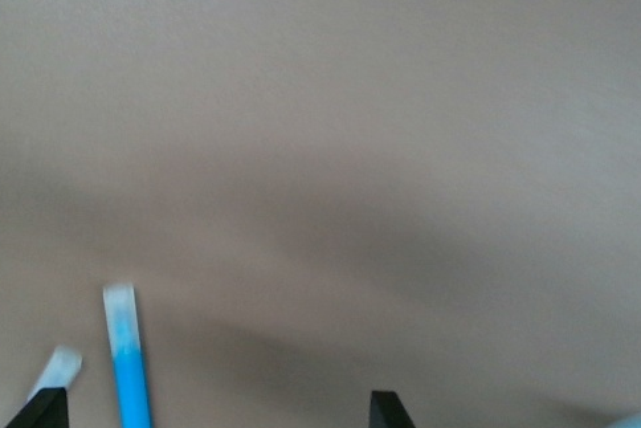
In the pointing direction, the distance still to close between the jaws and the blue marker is 10.0 cm.
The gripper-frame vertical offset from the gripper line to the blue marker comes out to 0.7 cm up.
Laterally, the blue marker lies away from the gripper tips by 6.0 cm left.
